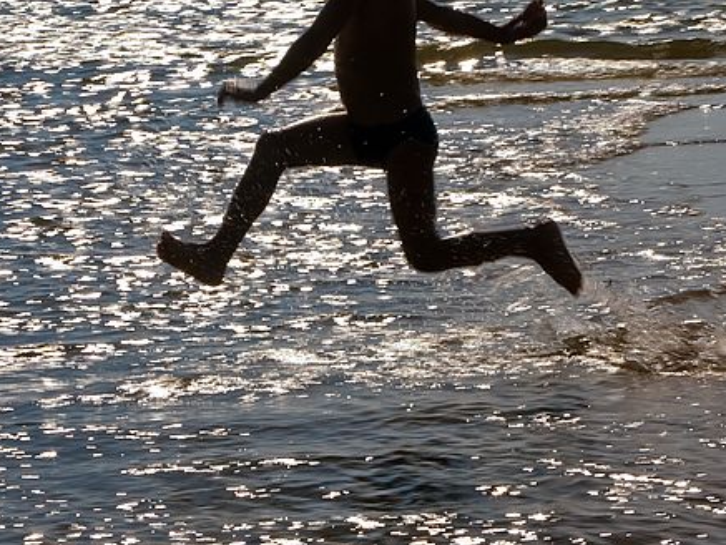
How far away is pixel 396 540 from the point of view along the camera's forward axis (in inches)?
197

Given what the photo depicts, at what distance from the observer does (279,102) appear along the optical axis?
1584cm

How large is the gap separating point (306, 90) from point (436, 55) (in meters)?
3.64

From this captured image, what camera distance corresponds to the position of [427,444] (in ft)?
19.3

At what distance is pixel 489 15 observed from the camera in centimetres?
2746

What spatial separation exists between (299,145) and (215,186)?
4936mm

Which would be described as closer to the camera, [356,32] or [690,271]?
[356,32]

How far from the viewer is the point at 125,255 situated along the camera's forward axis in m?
9.05

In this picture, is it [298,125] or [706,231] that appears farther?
[706,231]

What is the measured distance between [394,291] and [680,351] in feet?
5.20

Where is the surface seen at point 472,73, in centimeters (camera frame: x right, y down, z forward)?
(105, -189, 1828)

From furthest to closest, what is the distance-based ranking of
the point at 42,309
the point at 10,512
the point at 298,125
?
the point at 42,309 > the point at 298,125 > the point at 10,512

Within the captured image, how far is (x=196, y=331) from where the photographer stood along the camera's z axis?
24.6 feet

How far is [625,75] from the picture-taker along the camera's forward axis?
1785cm

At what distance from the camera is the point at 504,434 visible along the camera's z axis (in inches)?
235

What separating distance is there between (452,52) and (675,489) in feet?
50.0

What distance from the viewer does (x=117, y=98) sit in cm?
1604

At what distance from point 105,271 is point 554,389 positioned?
2809 mm

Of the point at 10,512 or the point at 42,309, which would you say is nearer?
the point at 10,512

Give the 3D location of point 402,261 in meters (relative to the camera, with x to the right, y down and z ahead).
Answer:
(0.18, -0.05, 8.77)

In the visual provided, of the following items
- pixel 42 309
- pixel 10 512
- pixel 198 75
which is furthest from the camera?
pixel 198 75

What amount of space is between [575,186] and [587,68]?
7968mm

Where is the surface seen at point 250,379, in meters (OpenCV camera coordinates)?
(-0.40, 0.38, 6.72)
